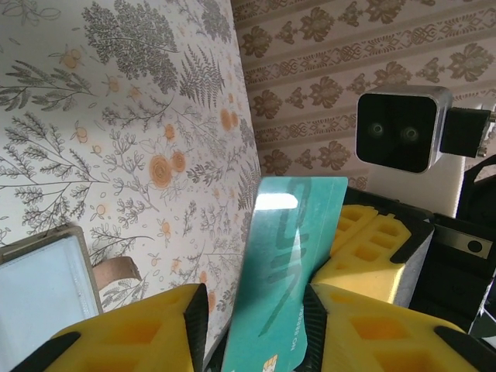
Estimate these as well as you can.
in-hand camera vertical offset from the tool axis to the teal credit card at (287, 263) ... 6 mm up
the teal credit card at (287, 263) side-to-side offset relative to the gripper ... 10 mm right
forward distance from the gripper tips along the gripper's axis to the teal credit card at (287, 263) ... 9 mm
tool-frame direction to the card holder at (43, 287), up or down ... down
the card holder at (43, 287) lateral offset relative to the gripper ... 146 mm left
